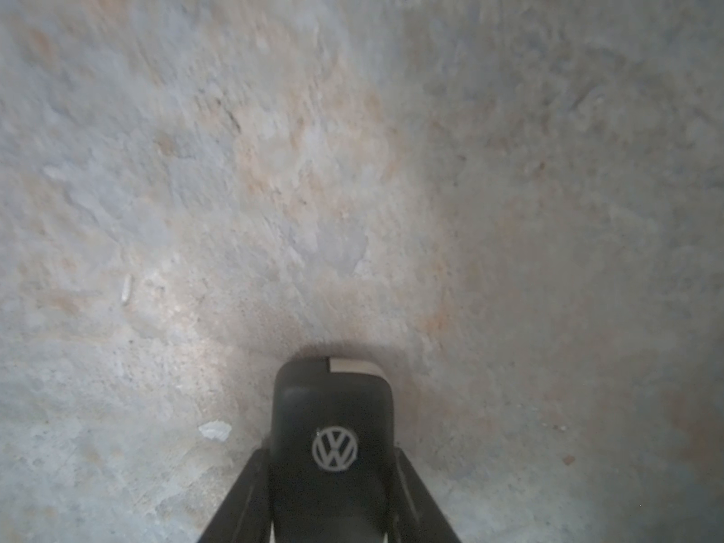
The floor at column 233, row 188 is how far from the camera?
83 mm

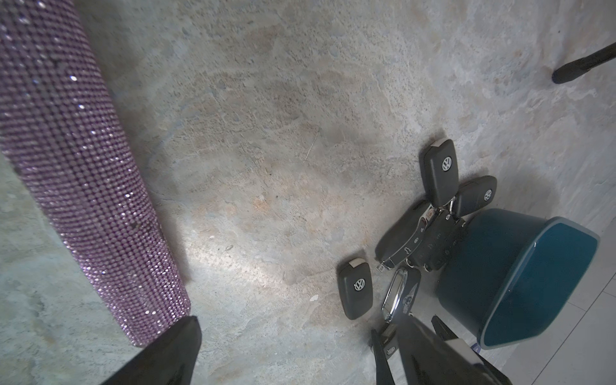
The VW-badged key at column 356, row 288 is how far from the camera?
204 mm

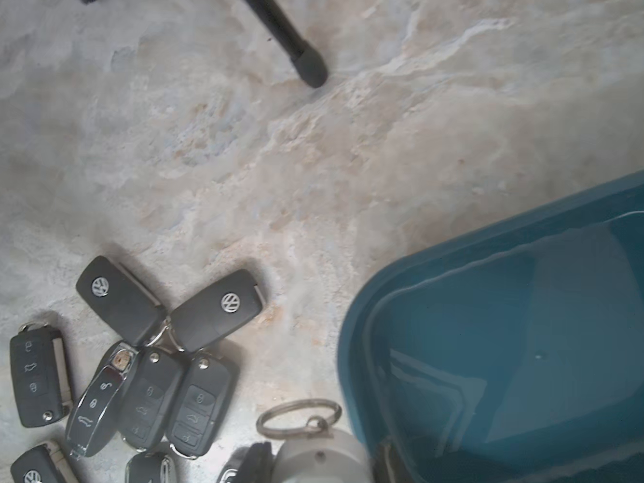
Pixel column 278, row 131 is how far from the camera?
245 mm

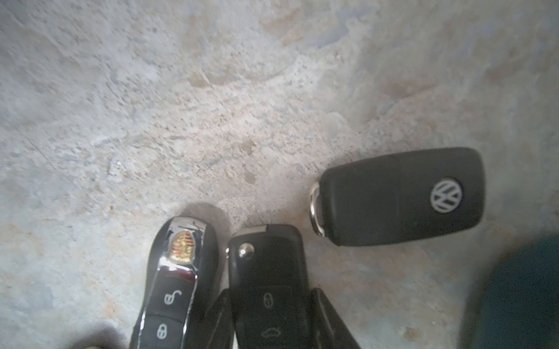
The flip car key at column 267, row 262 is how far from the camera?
82 mm

